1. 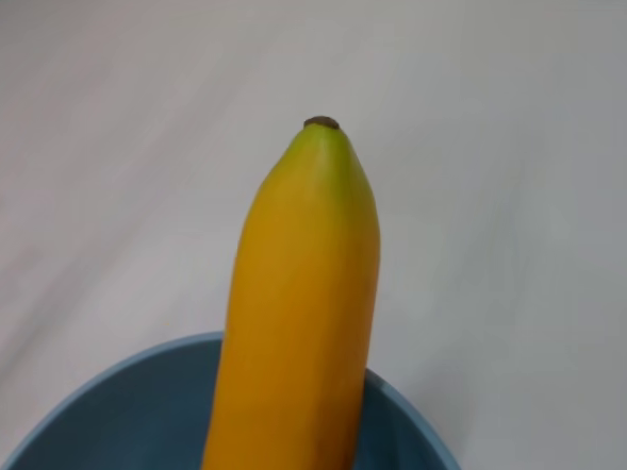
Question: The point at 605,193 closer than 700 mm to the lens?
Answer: Yes.

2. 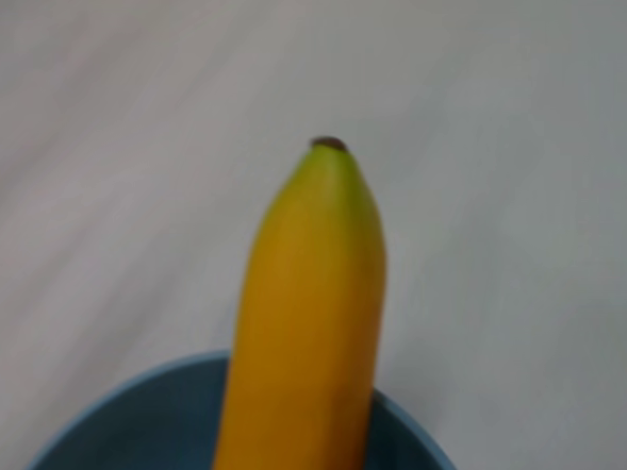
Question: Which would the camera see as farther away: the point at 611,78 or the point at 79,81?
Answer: point at 79,81

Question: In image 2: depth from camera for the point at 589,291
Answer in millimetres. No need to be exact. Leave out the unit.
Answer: 254

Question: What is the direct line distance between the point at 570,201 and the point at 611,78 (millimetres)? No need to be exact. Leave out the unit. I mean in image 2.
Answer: 75

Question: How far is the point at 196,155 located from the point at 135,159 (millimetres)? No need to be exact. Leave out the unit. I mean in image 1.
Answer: 44

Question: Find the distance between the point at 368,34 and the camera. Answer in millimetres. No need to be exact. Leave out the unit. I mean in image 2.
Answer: 363

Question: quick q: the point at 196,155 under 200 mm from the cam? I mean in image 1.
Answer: No.

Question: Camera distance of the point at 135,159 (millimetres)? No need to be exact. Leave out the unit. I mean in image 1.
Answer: 430

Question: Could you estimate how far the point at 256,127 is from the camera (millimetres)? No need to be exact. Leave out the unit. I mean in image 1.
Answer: 420

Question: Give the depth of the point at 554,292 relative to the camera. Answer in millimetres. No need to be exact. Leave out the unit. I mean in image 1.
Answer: 300

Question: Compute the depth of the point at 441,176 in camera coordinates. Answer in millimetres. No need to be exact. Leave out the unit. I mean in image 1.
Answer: 357

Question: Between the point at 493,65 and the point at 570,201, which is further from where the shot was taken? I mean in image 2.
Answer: point at 493,65

